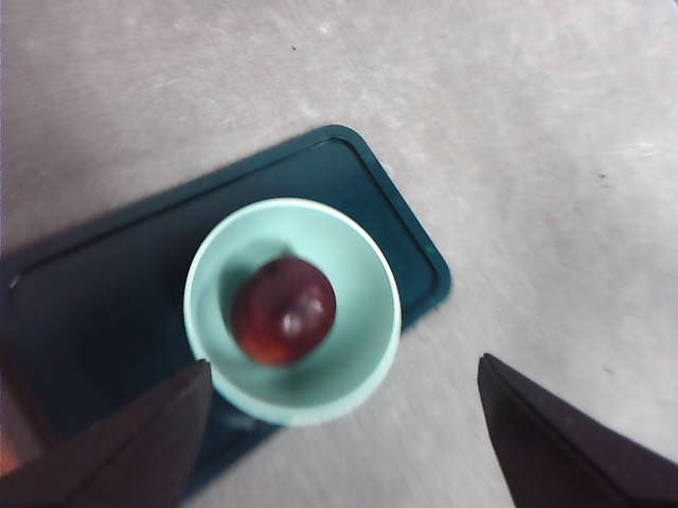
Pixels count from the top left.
- Would the plum go between two walls 40 millimetres apart? Answer yes or no.
- No.
- How far is the bowl from me, looking through this camera?
- ~288 millimetres.
- Kindly provide the distance between the plum near (284, 309) and the bowl near (360, 355).
- ~57 millimetres.
